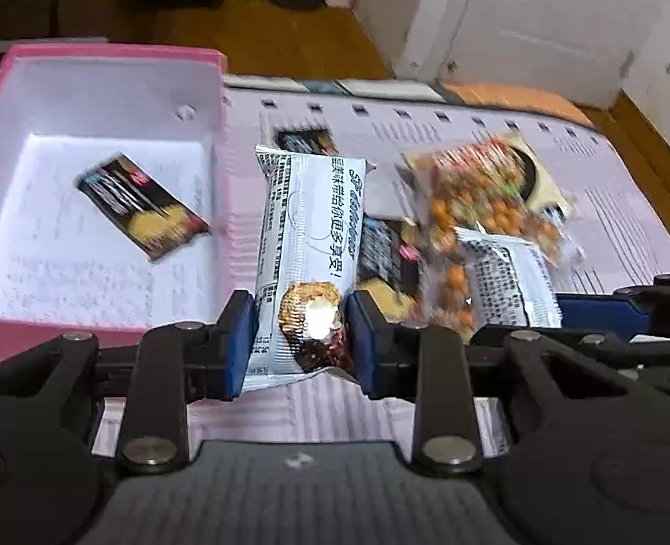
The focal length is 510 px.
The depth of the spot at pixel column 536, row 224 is 45.5cm.
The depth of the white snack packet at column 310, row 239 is 15.3cm.
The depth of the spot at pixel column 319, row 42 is 149.5cm.
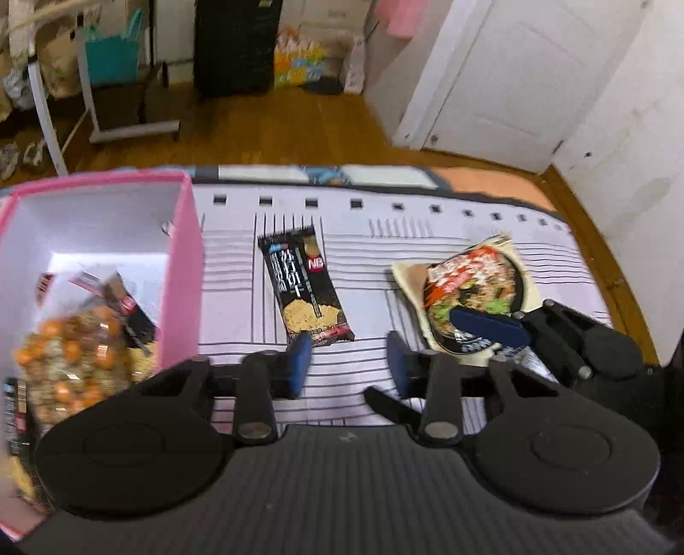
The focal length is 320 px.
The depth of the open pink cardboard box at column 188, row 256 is 22.2cm.
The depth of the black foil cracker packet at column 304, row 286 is 28.7cm.
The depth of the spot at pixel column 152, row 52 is 89.1cm.
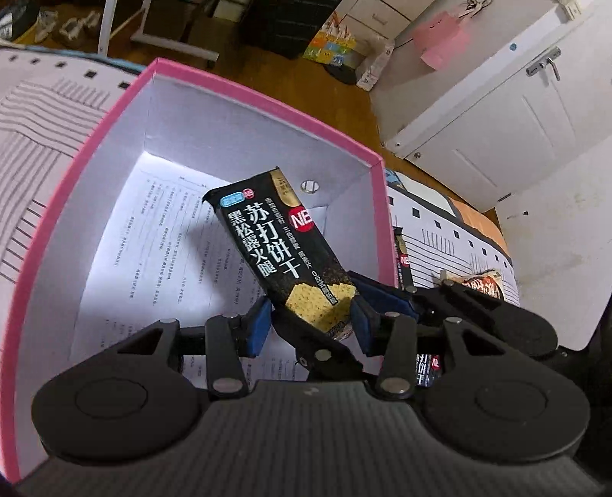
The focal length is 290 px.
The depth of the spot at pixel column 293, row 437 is 4.5cm.
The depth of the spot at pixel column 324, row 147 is 22.1cm.
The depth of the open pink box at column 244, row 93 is 18.3cm.
